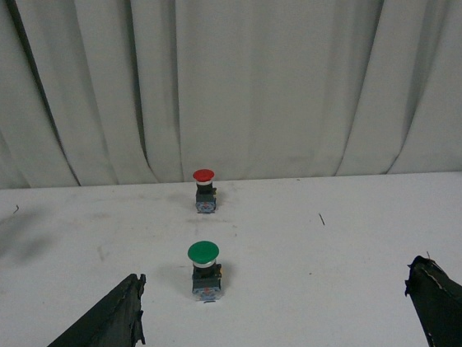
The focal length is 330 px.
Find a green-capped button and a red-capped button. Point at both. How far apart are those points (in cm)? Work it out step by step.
Green-capped button: pixel (203, 251), depth ≈ 39.6 cm
Red-capped button: pixel (203, 175), depth ≈ 57.9 cm
Gap in the image plane ≈ 10.9 cm
Depth gap = 57.9 − 39.6 = 18.3 cm
Straight-line distance = √(gap in the image plane² + depth gap²) = √(10.9² + 18.3²) = 21.3 cm
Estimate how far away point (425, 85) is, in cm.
58.8
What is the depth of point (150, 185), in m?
0.711
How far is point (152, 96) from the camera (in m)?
0.591
